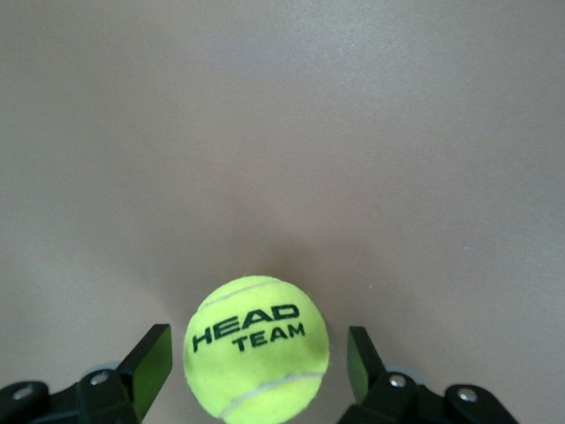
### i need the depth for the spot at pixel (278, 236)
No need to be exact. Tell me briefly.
It's about 18 cm away.

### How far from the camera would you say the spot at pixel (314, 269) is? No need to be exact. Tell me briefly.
It's about 18 cm away.

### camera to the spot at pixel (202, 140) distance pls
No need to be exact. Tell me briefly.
18 cm, roughly.

